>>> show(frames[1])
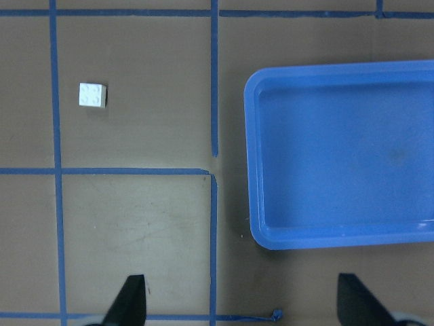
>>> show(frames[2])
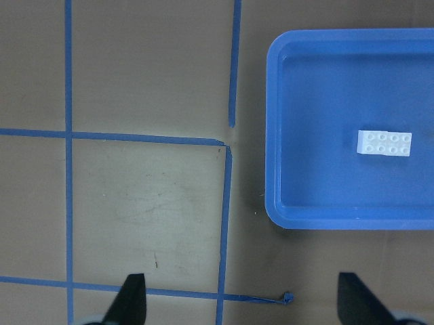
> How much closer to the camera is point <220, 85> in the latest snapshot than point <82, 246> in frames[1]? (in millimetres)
84 millimetres.
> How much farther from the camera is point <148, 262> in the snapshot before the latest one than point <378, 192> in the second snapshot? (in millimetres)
76 millimetres.
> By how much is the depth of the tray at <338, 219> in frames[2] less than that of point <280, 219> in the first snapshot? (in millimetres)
69 millimetres.
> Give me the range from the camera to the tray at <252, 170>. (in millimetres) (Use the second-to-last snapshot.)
Approximately 458 millimetres.
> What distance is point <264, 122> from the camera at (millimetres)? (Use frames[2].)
Approximately 454 millimetres.
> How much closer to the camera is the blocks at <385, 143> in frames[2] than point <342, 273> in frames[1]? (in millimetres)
93 millimetres.
